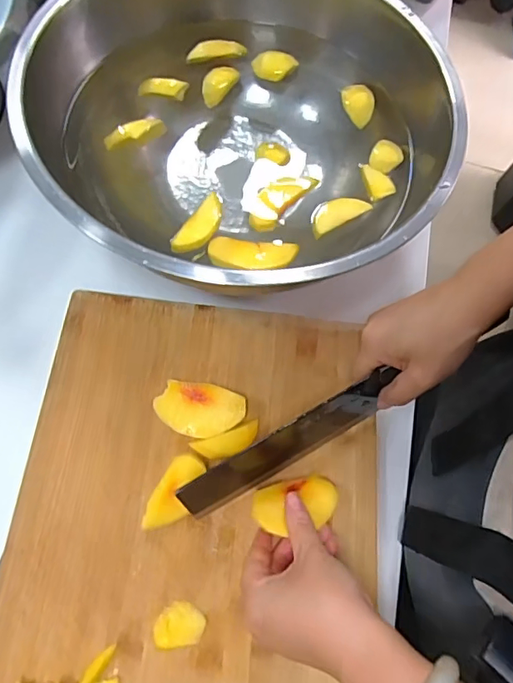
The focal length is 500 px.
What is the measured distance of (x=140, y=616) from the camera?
0.385 m

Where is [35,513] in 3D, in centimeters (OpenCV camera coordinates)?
(-17.8, 13.8, 40.7)

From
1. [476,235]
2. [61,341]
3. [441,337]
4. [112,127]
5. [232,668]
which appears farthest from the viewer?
[476,235]

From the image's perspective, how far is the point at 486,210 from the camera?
1.648 m

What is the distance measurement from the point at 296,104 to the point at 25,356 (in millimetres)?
383

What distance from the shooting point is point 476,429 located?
1.193 ft

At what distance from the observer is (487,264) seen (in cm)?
34.0

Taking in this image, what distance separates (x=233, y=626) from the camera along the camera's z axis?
0.387 metres

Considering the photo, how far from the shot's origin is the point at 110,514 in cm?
40.9

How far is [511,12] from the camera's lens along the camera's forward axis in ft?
6.448

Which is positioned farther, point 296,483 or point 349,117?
point 349,117

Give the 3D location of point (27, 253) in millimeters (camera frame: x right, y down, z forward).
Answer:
(-227, -87, 490)

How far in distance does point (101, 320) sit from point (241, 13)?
14.43 inches

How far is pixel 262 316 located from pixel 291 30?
32.4 cm

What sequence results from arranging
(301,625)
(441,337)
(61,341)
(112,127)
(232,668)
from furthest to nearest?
(112,127) → (61,341) → (232,668) → (441,337) → (301,625)

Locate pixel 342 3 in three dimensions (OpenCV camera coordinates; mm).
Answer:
(89, -353, 502)

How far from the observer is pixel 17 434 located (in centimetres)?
45.0

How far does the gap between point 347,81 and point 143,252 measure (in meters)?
0.339

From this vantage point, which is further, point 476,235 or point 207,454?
point 476,235

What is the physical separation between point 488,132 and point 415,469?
1.781 metres

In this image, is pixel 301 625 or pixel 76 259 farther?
pixel 76 259

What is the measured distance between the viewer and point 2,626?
1.242 feet

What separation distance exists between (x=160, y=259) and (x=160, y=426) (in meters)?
0.155
